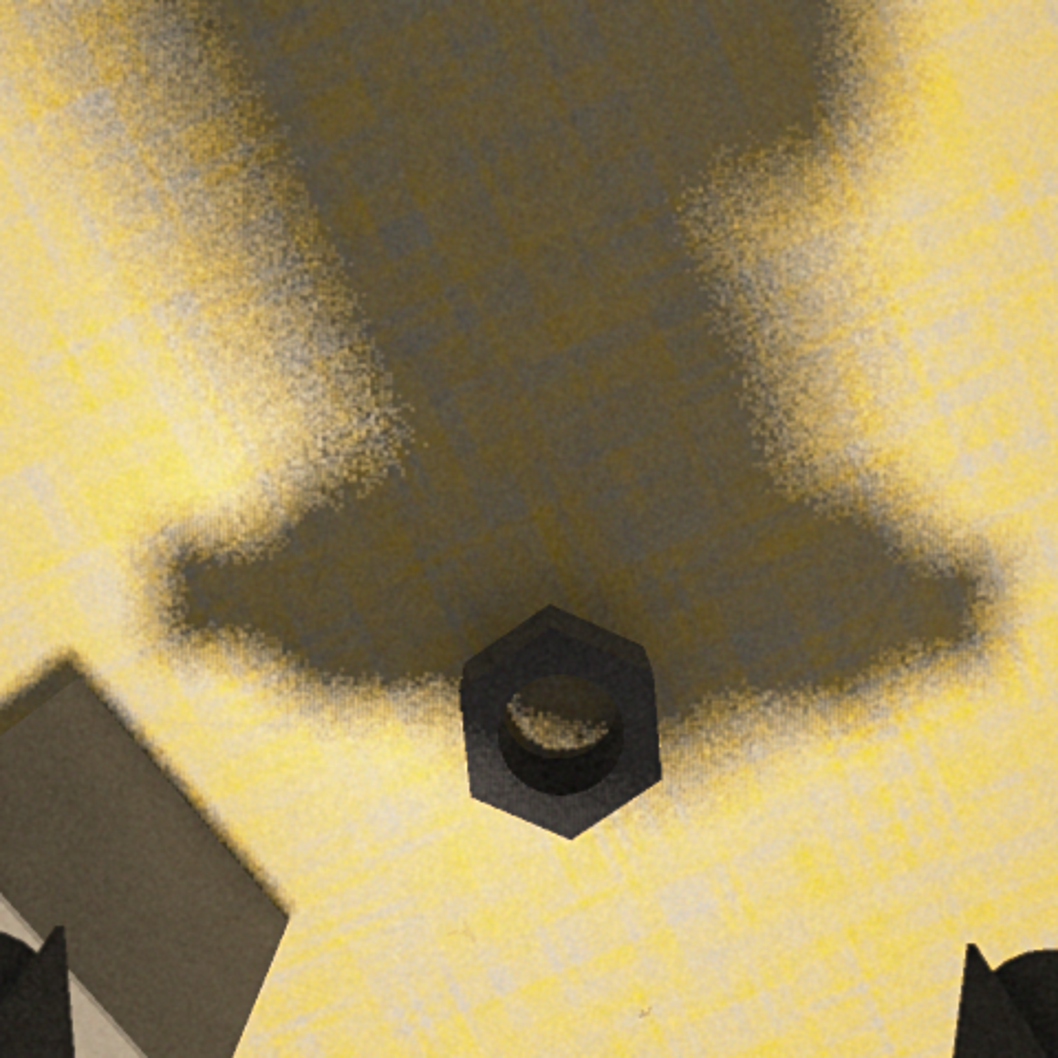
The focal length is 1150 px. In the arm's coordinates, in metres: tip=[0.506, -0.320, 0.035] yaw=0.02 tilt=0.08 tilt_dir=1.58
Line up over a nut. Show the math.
Nut: pixel (580, 776)
Where the gripper would land: (521, 670)
Offset right in the image ≈ 0.010 m
Offset up in the image ≈ -0.015 m
Image right, in the arm's axes = (cos(yaw), sin(yaw)) = (cos(0.02), sin(0.02)) = (1.000, 0.020)
Image up, in the arm's axes = (-sin(yaw), cos(yaw)) = (-0.020, 1.000)
Move = offset right · image right + offset up · image up = 0.010 · (1.000, 0.020) + (-0.015) · (-0.020, 1.000) = (0.010, -0.015) m
New position = tip + move = (0.506, -0.320) + (0.010, -0.015) = (0.516, -0.335) m
Length of the move = √(0.010² + (-0.015)²) = 0.018 m
Lined up before moving (within 0.02 m)? 0.018 < 0.02, so yes
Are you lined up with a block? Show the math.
Block: pixel (23, 873)
Where the gripper would land: (521, 670)
Offset right in the image ≈ -0.068 m
Offset up in the image ≈ -0.016 m
Image right, in the arm's axes = (cos(yaw), sin(yaw)) = (cos(0.02), sin(0.02)) = (1.000, 0.020)
Image up, in the arm's axes = (-sin(yaw), cos(yaw)) = (-0.020, 1.000)
Move = offset right · image right + offset up · image up = -0.068 · (1.000, 0.020) + (-0.016) · (-0.020, 1.000) = (-0.068, -0.017) m
New position = tip + move = (0.506, -0.320) + (-0.068, -0.017) = (0.438, -0.337) m
Length of the move = √((-0.068)² + (-0.017)²) = 0.070 m
Lined up (within 0.02 m)? 0.070 ≥ 0.02, so no
